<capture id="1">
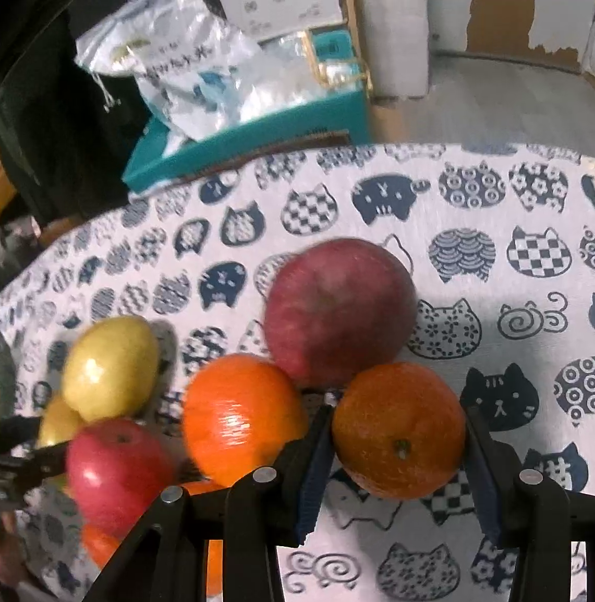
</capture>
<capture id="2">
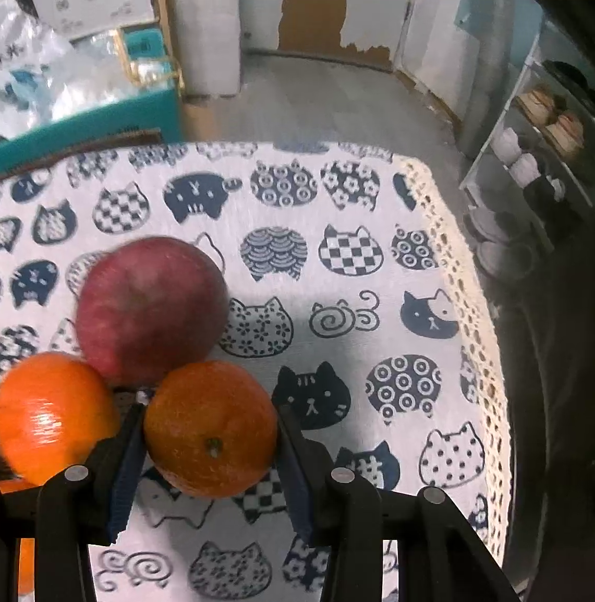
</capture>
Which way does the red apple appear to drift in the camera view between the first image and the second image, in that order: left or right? left
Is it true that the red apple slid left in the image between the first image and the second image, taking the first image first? yes
